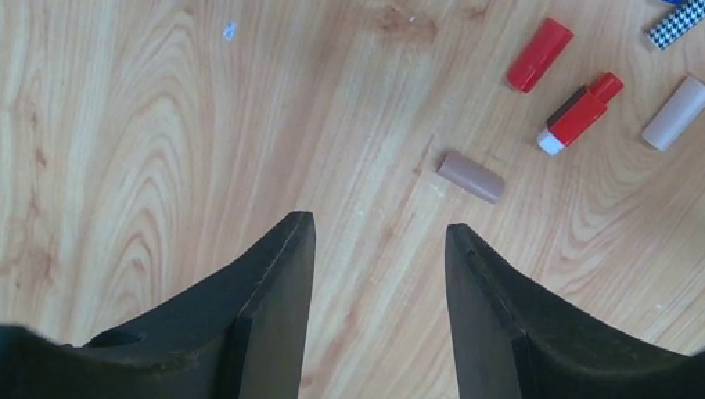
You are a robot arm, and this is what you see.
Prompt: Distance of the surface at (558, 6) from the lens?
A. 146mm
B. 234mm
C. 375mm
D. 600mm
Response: B

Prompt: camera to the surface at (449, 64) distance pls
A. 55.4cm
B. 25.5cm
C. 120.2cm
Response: B

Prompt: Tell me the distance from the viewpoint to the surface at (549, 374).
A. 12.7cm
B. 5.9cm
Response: B

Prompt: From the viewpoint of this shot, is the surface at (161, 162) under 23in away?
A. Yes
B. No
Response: A

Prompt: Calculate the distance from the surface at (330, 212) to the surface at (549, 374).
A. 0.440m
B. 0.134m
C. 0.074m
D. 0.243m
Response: D

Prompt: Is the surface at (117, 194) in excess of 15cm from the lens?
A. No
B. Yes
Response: B

